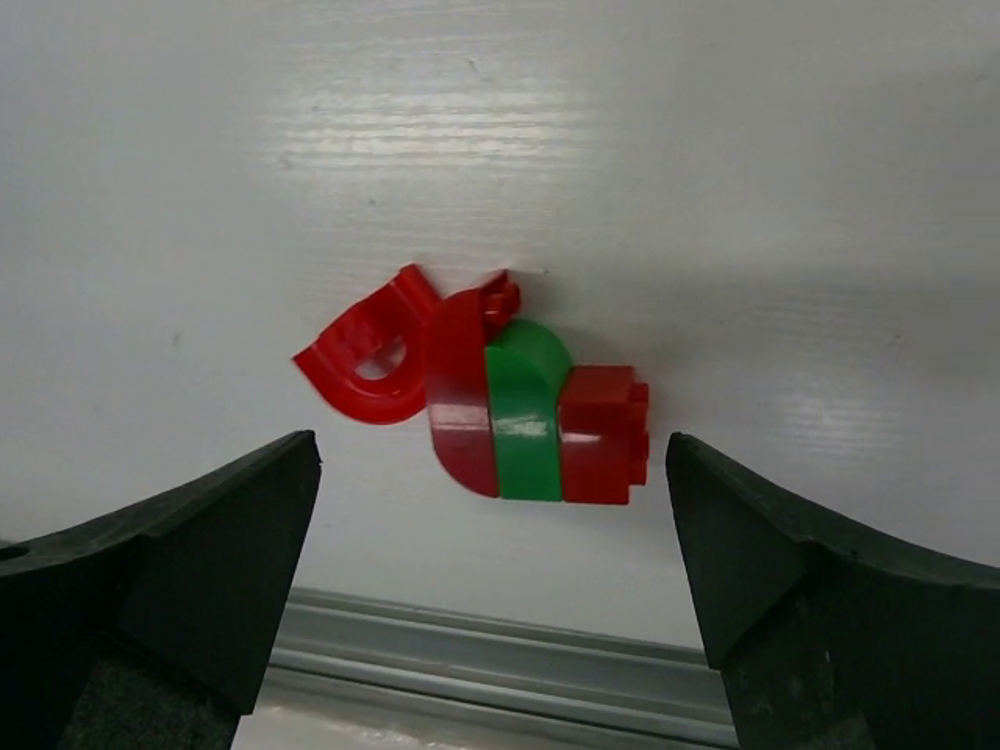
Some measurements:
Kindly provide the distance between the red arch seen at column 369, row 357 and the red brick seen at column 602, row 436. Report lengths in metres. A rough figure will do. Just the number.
0.08

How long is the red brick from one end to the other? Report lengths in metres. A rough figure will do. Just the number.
0.04

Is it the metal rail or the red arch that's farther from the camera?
metal rail

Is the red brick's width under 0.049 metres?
yes

